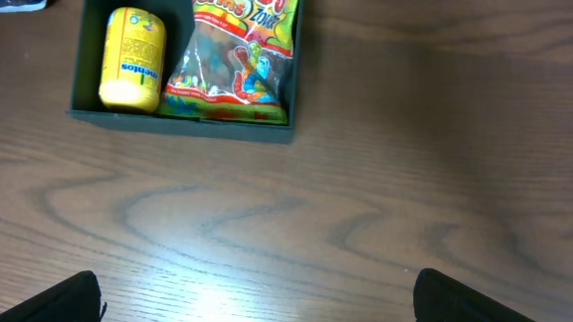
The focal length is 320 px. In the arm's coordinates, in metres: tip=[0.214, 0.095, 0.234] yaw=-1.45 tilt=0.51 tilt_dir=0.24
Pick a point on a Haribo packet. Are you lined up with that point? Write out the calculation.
Haribo packet: pixel (227, 80)
Going straight down, the gripper lands at: (268, 229)
Error right in the picture ≈ -0.040 m
Error up in the picture ≈ 0.147 m
Picture right, in the arm's axes = (cos(yaw), sin(yaw)) = (cos(-1.45), sin(-1.45)) = (0.121, -0.993)
Picture up, in the arm's axes = (-sin(yaw), cos(yaw)) = (0.993, 0.121)
Move = error right × picture right + error up × picture up = -0.040 × (0.121, -0.993) + 0.147 × (0.993, 0.121) = (0.141, 0.058) m
New position = tip + move = (0.214, 0.095) + (0.141, 0.058) = (0.355, 0.153) m
Distance to move = √(0.141² + 0.058²) = 0.152 m
Lined up (within 0.02 m)? 0.152 ≥ 0.02, so no
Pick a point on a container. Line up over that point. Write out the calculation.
Container: pixel (111, 118)
Going straight down, the gripper lands at: (268, 229)
Error right in the picture ≈ -0.143 m
Error up in the picture ≈ 0.104 m
Picture right, in the arm's axes = (cos(yaw), sin(yaw)) = (cos(-1.45), sin(-1.45)) = (0.121, -0.993)
Picture up, in the arm's axes = (-sin(yaw), cos(yaw)) = (0.993, 0.121)
Move = error right × picture right + error up × picture up = -0.143 × (0.121, -0.993) + 0.104 × (0.993, 0.121) = (0.086, 0.155) m
New position = tip + move = (0.214, 0.095) + (0.086, 0.155) = (0.300, 0.250) m
Distance to move = √(0.086² + 0.155²) = 0.177 m
Lined up before the move (within 0.02 m)? 0.177 ≥ 0.02, so no
